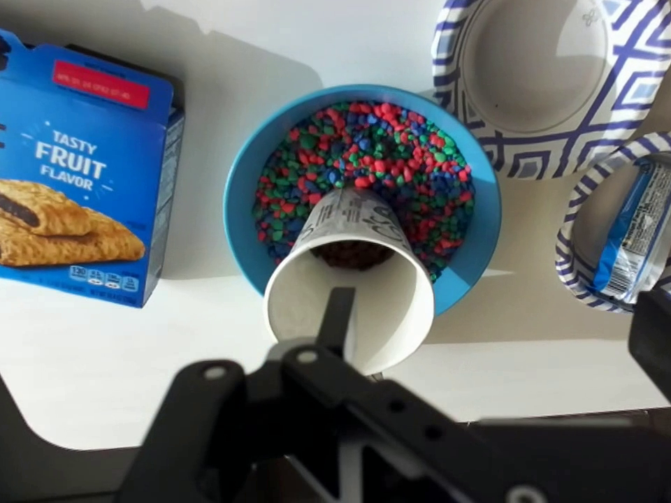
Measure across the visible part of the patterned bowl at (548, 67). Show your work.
True size ≈ 14.2 cm
Edge pixels: (435, 89), (658, 89)
Size in the image = 658 - 435 = 223 px
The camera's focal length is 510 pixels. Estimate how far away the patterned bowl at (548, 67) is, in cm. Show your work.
Depth = focal length * true size / size in the image = 510 * 14.2 / 223 = 32.5 cm
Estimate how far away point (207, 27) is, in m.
0.325
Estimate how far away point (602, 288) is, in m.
0.396
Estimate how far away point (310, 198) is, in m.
0.345
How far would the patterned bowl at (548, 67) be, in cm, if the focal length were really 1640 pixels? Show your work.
Depth = focal length * true size / size in the image = 1640 * 14.2 / 223 = 104.4 cm
